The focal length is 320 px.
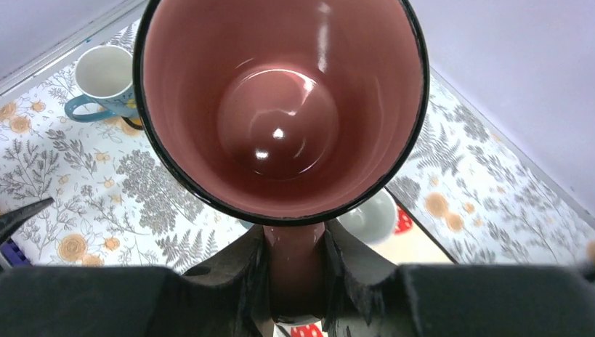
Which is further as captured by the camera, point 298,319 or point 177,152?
point 298,319

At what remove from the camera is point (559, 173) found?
0.539 meters

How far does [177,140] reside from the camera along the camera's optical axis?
96 mm

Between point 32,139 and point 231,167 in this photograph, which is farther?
point 32,139

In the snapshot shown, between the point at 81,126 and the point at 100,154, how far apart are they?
59 mm

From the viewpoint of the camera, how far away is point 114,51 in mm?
438

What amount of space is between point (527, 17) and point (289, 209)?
494mm

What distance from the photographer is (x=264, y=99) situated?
143 mm

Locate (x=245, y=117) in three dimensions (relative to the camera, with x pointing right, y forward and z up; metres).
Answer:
(-0.024, 0.142, 0.023)

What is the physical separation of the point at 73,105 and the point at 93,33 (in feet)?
0.762

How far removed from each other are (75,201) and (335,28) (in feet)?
1.713

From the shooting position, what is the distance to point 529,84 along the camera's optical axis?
0.475 meters

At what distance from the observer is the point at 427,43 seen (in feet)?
1.861

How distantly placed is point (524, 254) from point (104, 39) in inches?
32.01

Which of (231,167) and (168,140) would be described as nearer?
(168,140)

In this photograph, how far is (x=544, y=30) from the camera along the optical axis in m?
0.408

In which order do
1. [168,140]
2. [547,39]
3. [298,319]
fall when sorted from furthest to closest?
[547,39], [298,319], [168,140]

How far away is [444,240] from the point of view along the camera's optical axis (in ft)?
1.683

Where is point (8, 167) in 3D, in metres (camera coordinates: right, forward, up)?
(-0.449, 0.486, 0.002)

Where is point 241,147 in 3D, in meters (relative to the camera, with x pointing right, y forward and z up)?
(-0.025, 0.142, 0.010)

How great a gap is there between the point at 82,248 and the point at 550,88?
73.1cm

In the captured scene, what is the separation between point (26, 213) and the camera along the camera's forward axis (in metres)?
0.289

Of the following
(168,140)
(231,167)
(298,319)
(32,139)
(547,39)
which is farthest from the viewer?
(32,139)
